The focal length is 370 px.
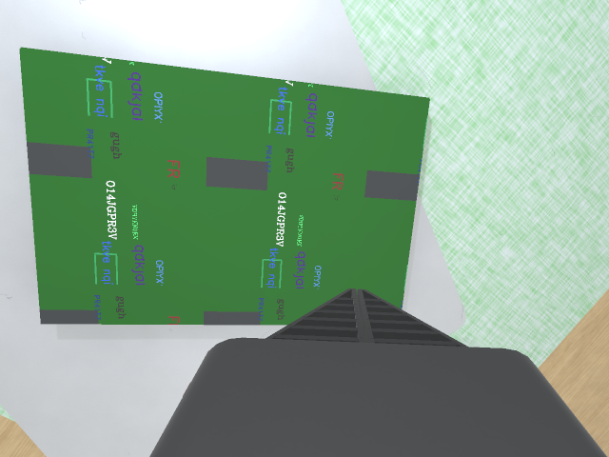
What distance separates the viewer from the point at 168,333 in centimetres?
28.8

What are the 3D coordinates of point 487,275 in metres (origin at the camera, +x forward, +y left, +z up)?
(0.301, -0.155, -0.040)

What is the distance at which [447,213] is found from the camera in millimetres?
286

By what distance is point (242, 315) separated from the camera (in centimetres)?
27.3

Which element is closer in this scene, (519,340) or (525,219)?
(525,219)

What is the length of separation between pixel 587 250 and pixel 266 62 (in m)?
0.31

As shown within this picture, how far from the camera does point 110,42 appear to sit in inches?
9.59

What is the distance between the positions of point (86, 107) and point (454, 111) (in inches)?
9.67

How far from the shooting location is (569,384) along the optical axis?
140.3cm

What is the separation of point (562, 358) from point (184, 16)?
169.8 cm

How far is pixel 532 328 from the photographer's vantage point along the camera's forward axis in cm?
31.6

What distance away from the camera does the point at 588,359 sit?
138.5cm

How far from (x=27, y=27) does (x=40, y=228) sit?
0.12m

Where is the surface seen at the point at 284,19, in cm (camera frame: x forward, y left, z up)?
(24.7, 1.2, 13.8)

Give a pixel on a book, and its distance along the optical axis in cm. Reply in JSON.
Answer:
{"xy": [212, 191], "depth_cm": 25.2}

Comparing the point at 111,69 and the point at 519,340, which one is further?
the point at 519,340

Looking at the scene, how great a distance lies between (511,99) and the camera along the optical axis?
0.27 meters

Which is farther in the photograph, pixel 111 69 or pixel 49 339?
pixel 49 339
